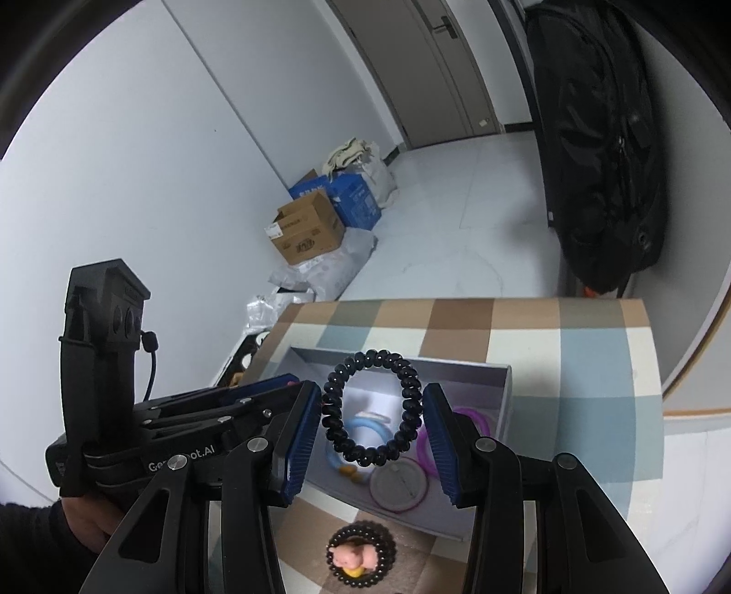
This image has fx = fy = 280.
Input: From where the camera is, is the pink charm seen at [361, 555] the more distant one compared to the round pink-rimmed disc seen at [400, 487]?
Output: no
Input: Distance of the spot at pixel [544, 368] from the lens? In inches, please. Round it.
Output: 7 in
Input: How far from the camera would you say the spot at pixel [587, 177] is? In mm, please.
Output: 229 mm
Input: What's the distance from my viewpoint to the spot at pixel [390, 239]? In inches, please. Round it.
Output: 49 in
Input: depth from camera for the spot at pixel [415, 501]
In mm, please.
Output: 158 mm
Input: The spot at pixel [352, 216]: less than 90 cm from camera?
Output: no
